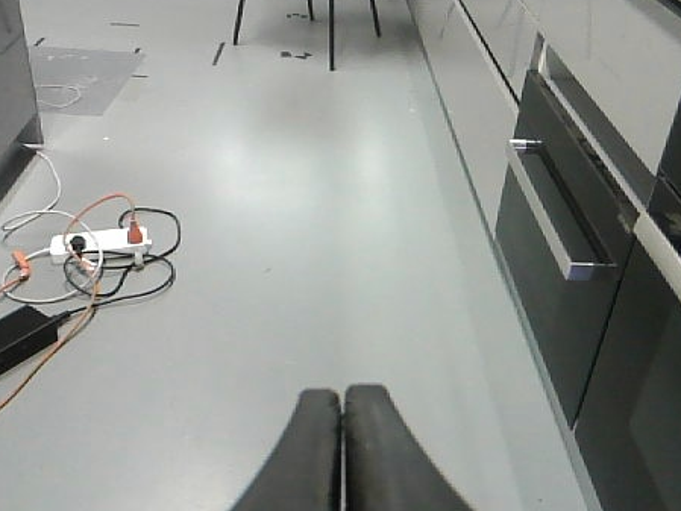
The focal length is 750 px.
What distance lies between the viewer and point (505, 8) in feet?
5.469

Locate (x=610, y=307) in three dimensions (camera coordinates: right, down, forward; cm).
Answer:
(38.5, 7.4, 107.6)

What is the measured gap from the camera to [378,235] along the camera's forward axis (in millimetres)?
1900

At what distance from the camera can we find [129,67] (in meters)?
2.779

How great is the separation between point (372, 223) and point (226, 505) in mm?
935

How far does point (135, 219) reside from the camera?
188.9 cm

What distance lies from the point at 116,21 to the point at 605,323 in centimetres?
273.9

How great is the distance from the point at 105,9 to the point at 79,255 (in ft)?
6.688

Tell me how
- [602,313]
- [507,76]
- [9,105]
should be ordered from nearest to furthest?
[602,313] → [507,76] → [9,105]

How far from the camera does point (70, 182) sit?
6.681ft

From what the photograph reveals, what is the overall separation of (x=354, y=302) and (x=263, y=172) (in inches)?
25.88

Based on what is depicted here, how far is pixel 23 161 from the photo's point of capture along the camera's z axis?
81.95 inches

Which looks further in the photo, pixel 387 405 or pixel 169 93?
pixel 169 93

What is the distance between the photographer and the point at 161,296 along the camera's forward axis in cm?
163.1

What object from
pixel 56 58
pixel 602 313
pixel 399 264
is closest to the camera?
pixel 602 313

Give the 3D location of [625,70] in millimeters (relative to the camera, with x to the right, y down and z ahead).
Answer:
(384, -250, 1014)

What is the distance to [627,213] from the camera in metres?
1.011

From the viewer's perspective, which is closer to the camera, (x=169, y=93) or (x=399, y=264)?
(x=399, y=264)

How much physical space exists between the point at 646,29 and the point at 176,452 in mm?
960

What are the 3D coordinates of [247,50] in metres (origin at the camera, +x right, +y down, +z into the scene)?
(-0.374, -0.826, 3.019)

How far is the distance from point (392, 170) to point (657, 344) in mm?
1359

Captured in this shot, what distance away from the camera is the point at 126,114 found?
7.972 feet

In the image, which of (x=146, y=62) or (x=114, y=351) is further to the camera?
(x=146, y=62)
